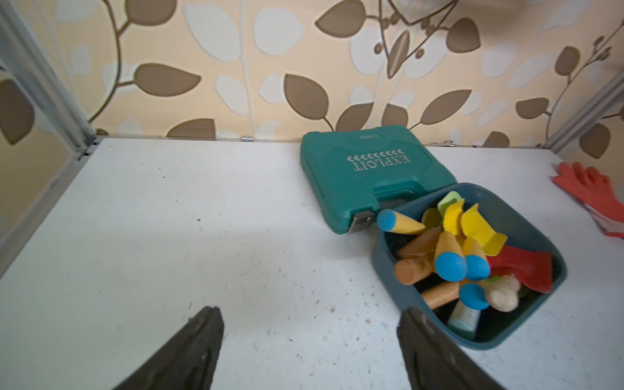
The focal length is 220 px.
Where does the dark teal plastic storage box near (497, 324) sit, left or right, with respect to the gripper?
right
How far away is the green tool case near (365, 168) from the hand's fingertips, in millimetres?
about 303 millimetres
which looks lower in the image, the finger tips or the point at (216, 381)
the point at (216, 381)
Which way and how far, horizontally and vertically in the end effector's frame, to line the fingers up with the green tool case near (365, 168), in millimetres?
91 millimetres right, then 42 millimetres down
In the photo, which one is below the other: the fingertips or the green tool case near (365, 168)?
the fingertips
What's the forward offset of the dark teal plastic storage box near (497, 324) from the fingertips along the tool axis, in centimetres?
about 9.1 centimetres
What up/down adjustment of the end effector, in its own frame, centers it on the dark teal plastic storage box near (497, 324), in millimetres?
140 millimetres down
